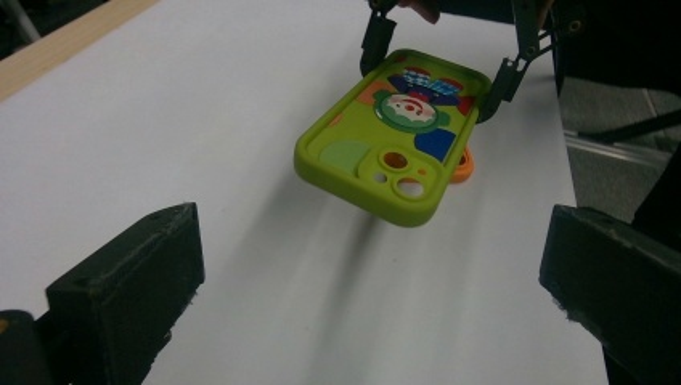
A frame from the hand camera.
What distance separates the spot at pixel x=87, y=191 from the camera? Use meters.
0.257

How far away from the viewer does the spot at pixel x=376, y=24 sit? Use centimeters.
22.0

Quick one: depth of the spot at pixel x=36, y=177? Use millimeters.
262

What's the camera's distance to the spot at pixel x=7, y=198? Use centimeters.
24.9

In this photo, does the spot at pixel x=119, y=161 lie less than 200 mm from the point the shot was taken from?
No.

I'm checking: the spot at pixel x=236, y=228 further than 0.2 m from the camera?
Yes.

